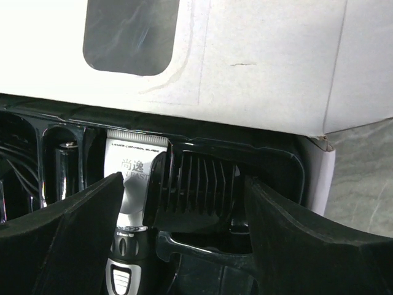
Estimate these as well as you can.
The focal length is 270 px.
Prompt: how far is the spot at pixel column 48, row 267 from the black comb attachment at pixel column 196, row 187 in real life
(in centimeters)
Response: ~8.4 cm

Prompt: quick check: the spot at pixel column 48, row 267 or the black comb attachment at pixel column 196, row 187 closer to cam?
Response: The spot at pixel column 48, row 267 is nearer the lens.

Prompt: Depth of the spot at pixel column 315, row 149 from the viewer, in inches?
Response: I'd estimate 4.8 in.

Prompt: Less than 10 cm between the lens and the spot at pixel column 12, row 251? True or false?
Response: true

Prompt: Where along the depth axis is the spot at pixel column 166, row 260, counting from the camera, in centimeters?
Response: The spot at pixel column 166, row 260 sits about 15.8 cm away.

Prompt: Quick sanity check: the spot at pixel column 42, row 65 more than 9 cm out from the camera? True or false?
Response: true

